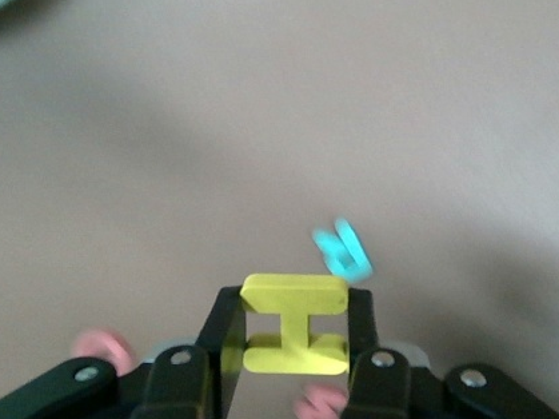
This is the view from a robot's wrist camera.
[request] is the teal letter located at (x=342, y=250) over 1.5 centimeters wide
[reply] Yep
